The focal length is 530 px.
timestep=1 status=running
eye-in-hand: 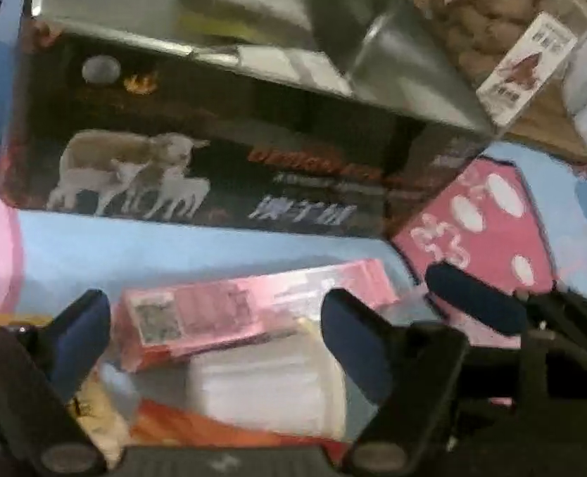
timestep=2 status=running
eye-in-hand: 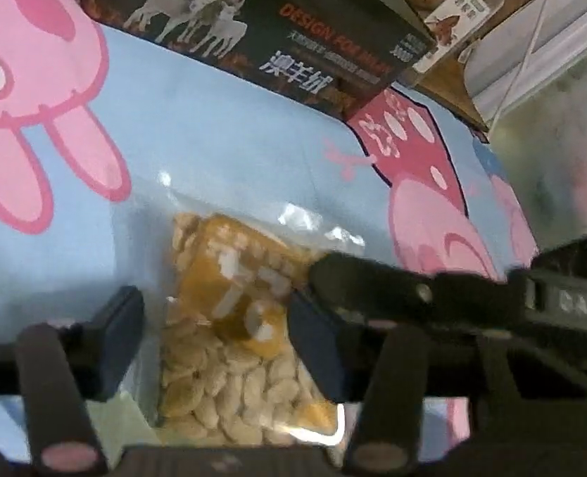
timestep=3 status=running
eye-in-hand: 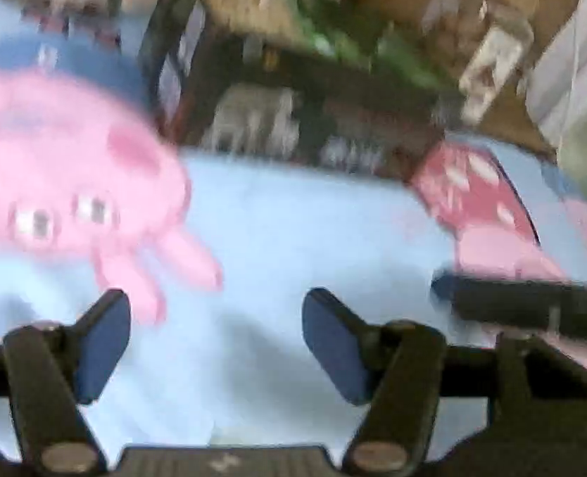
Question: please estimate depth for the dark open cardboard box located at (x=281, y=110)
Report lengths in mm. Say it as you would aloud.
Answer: Two hundred ninety-two millimetres

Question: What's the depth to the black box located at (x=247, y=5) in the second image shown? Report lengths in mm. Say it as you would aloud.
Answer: Two hundred twenty-nine millimetres

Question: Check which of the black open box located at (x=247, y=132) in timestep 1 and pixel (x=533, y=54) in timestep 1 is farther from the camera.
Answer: Pixel (x=533, y=54) in timestep 1

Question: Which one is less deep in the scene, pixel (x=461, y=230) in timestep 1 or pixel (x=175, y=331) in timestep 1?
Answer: Pixel (x=175, y=331) in timestep 1

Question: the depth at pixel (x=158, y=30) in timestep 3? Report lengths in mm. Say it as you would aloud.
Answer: Three hundred ten millimetres

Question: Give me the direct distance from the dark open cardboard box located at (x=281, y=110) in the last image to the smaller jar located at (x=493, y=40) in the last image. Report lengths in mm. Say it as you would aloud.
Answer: Two hundred seventy-eight millimetres

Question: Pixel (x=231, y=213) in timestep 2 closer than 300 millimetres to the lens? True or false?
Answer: True

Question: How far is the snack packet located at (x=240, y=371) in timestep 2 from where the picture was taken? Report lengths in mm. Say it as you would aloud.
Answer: One hundred fifty-eight millimetres

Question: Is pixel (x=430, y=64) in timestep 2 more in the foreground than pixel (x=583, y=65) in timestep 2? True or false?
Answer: True

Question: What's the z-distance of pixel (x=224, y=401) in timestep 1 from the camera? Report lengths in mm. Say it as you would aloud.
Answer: One hundred sixty-two millimetres

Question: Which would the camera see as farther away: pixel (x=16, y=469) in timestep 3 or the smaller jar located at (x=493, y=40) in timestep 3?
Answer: The smaller jar located at (x=493, y=40) in timestep 3

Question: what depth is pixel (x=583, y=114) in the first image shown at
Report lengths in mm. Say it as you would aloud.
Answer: Six hundred two millimetres

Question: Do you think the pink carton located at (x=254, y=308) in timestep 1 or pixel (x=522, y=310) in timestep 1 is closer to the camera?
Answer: The pink carton located at (x=254, y=308) in timestep 1

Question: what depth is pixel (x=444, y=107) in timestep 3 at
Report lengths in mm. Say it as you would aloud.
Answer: Three hundred forty-one millimetres

